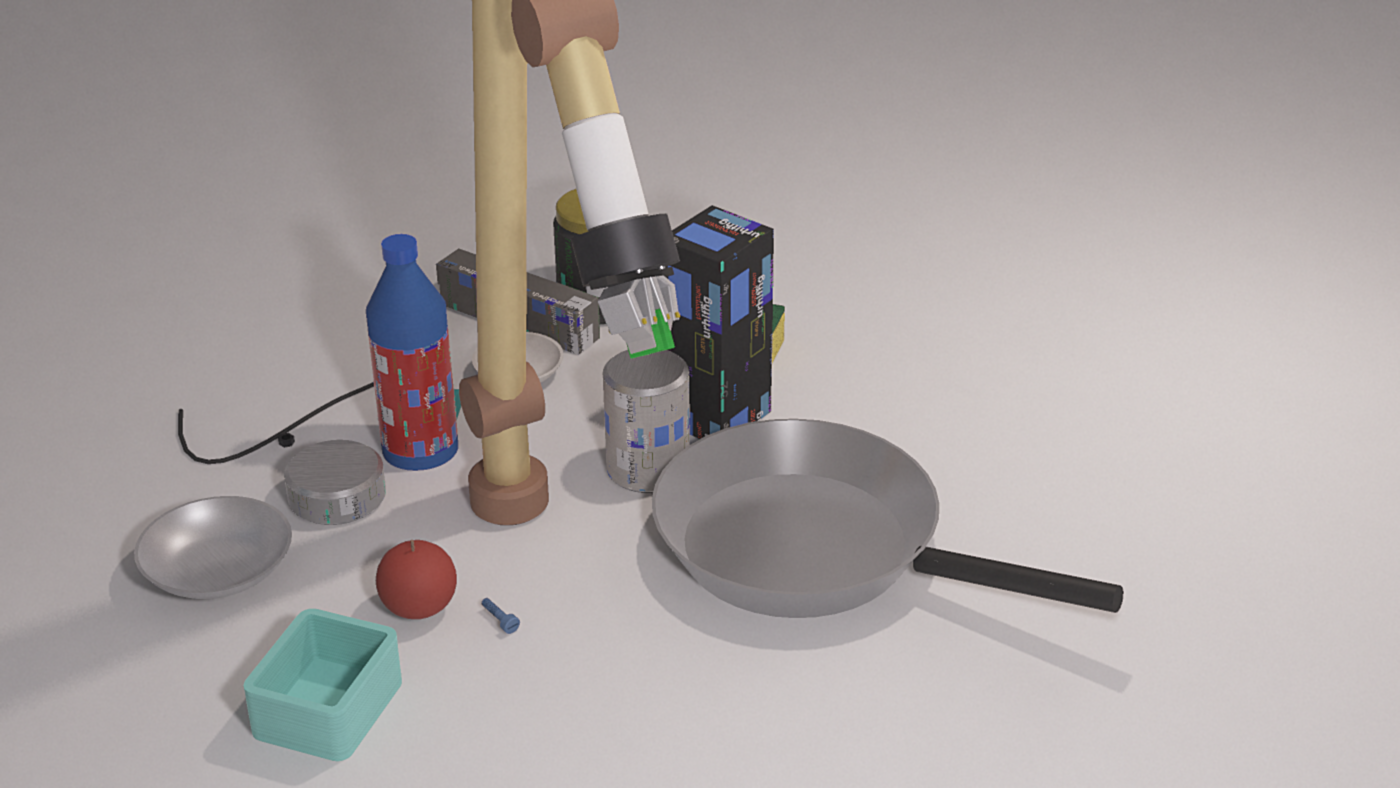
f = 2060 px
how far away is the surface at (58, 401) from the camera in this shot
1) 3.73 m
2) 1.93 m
2
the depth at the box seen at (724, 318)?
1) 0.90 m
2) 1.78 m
2
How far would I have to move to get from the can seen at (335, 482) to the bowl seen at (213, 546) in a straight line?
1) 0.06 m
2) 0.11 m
2
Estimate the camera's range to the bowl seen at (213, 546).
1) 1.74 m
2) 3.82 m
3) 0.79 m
1
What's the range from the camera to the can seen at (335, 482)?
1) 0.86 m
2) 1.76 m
2
